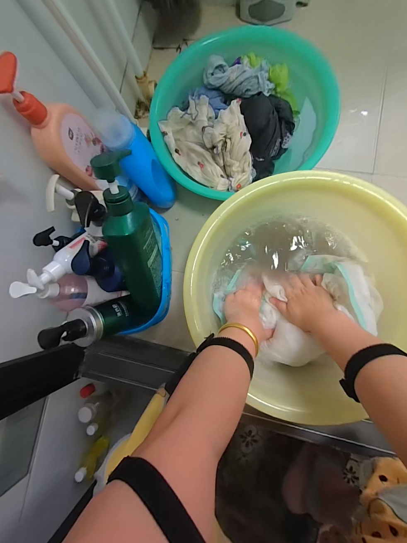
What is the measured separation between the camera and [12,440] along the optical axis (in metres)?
0.413

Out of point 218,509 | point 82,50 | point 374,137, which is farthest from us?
point 218,509

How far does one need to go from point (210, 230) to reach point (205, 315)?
15.1 cm

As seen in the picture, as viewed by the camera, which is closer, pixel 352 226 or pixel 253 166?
pixel 253 166

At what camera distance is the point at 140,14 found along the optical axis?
0.576m

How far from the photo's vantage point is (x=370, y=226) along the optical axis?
51.6cm

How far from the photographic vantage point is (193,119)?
50.1cm

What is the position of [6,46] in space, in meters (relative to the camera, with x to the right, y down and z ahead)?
(-0.259, -0.297, 0.306)

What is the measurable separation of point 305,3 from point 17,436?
3.826 ft

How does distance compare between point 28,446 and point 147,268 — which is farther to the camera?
point 28,446

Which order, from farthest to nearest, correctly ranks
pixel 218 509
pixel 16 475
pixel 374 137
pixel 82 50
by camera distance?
pixel 218 509 → pixel 374 137 → pixel 16 475 → pixel 82 50

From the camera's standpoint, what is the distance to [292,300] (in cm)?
45.4

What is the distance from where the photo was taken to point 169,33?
63.4 cm

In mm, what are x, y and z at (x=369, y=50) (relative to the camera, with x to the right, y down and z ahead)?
(401, -536, 564)

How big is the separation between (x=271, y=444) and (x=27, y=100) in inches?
36.13

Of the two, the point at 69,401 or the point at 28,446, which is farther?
the point at 69,401

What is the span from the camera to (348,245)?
462 mm

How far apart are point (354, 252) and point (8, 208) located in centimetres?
59.9

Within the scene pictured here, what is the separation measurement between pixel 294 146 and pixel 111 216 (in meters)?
0.436

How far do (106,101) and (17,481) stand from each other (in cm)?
77.3

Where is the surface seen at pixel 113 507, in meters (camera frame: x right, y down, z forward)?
(-0.053, 0.138, 0.136)

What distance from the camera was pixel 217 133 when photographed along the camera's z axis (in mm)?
463

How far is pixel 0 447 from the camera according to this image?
1.278ft
